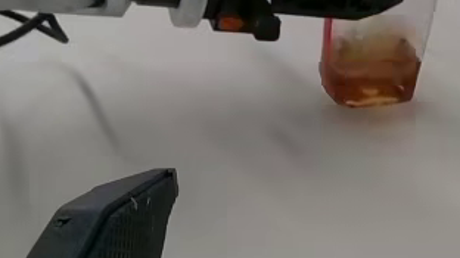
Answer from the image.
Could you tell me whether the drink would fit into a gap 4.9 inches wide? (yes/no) Yes.
